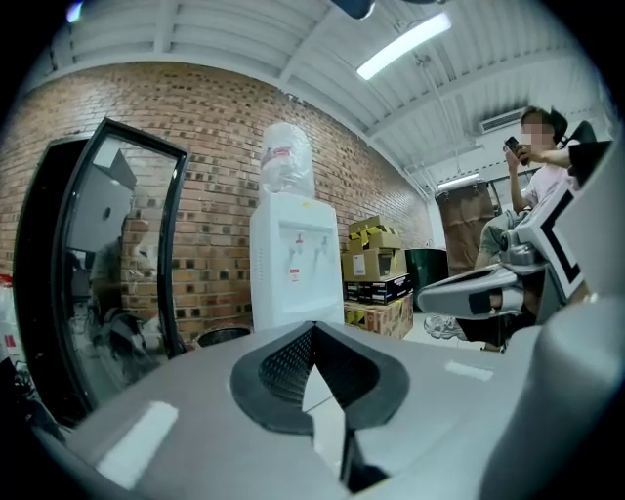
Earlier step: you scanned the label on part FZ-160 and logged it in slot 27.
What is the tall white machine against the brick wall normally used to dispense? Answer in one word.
Water
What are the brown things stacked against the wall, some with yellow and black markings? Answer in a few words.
Cardboard boxes
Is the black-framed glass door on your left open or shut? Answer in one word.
Open
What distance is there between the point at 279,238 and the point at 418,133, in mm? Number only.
3785
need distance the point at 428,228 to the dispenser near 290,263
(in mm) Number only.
4946
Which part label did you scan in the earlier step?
You scanned the label on part FZ-160.
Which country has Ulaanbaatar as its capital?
Ulaanbaatar is the capital of Mongolia.
